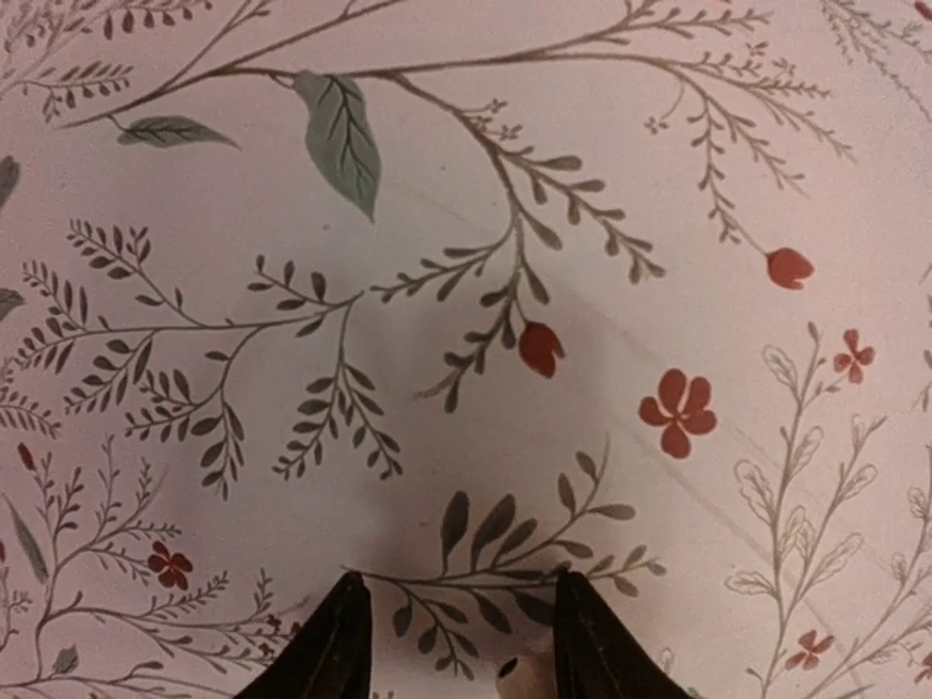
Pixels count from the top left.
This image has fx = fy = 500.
To face the cream earbud head-on, the hand should translate 0.015 m to the right and 0.024 m down.
